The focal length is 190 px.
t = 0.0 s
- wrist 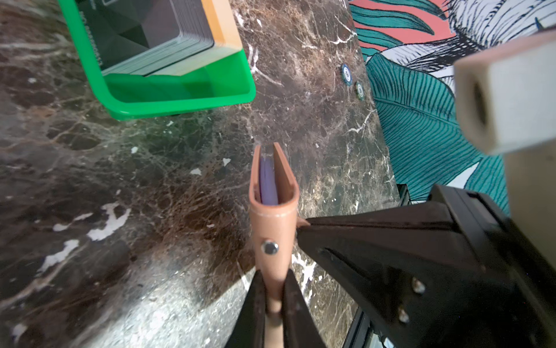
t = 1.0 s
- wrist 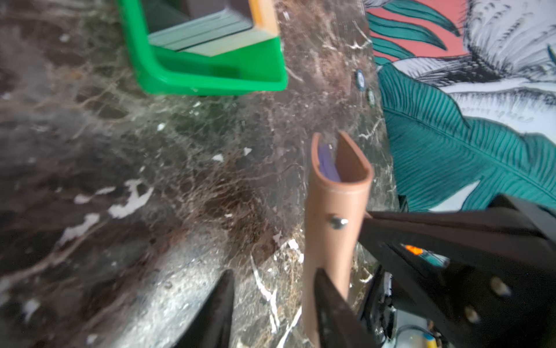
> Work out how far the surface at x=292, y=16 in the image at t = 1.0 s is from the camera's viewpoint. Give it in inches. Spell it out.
nine inches
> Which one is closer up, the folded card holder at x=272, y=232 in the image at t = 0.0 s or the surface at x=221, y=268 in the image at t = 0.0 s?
the folded card holder at x=272, y=232 in the image at t = 0.0 s
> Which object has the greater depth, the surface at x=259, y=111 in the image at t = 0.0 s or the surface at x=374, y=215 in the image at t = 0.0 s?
the surface at x=259, y=111 in the image at t = 0.0 s
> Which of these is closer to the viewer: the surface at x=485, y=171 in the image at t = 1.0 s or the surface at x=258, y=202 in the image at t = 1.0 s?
the surface at x=258, y=202 in the image at t = 1.0 s
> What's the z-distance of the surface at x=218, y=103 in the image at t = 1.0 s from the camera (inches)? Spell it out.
six inches
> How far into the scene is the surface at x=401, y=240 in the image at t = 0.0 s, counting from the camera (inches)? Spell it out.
four inches
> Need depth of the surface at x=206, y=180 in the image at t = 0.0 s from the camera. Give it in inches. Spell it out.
six inches
